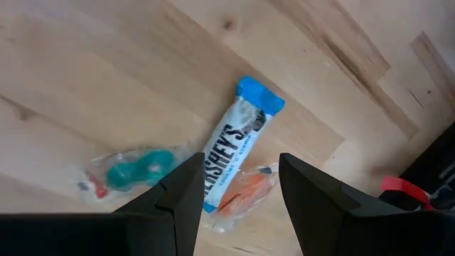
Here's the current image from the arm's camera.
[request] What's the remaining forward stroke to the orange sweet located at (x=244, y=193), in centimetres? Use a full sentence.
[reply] Looking down the gripper's axis, the fingertips are behind the orange sweet located at (x=244, y=193) by 5.5 centimetres.
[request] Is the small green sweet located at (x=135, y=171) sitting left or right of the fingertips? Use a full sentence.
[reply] Horizontally, the small green sweet located at (x=135, y=171) is offset from the gripper to the left.
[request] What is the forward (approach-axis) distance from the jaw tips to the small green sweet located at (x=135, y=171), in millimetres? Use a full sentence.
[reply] In the gripper's forward direction, the gap from the tips to the small green sweet located at (x=135, y=171) measures 33 millimetres.
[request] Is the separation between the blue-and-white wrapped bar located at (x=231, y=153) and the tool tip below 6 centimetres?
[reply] yes
